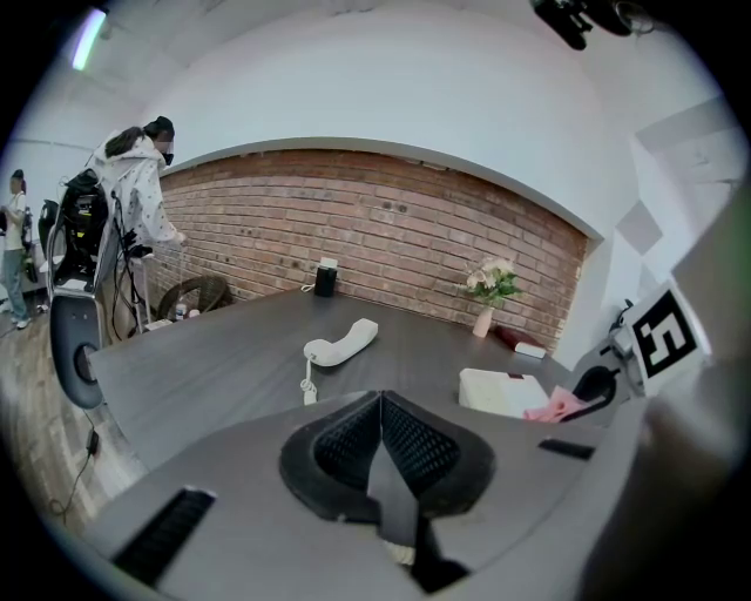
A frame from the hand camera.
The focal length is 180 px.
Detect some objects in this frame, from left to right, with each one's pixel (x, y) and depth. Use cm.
1. white telephone handset: [322, 352]; 25.6 cm
2. pink vase: [484, 321]; 66.5 cm
3. white flower bouquet: [493, 281]; 57.5 cm
4. white box: [508, 394]; 20.5 cm
5. dark red book: [519, 342]; 57.1 cm

